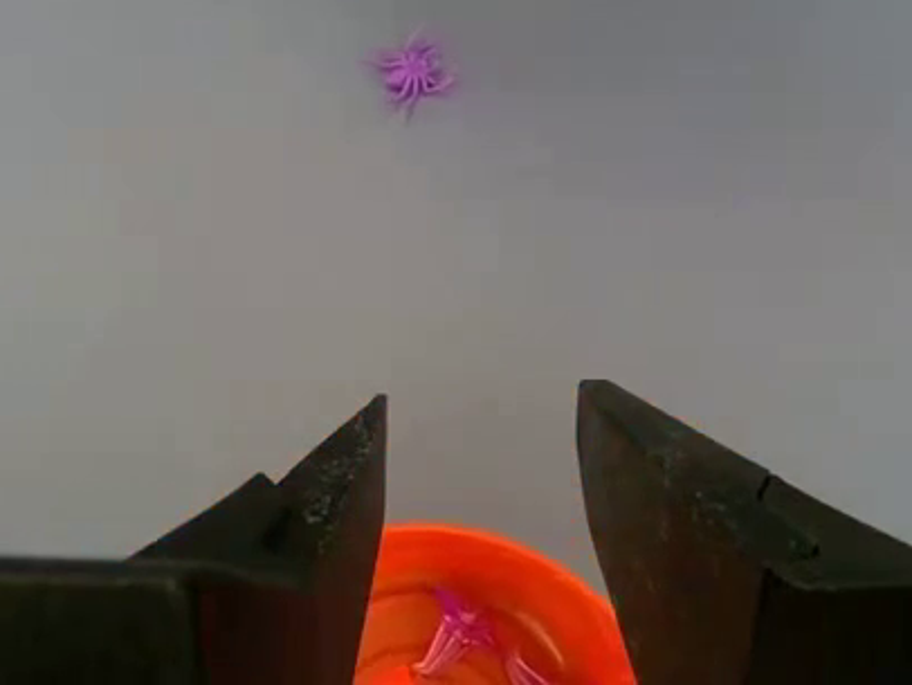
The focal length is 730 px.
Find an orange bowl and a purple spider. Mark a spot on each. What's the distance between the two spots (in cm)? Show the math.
Orange bowl: at (553, 620), depth ≈ 18.4 cm
Purple spider: at (414, 70), depth ≈ 25.7 cm
Difference in the image plane ≈ 16.5 cm
Depth difference = 25.7 - 18.4 = 7.3 cm
Total distance = √(difference in the image plane² + depth difference²) = √(16.5² + 7.3²) = 18.0 cm
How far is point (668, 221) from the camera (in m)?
0.238
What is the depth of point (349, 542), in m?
0.072
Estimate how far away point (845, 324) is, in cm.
22.7
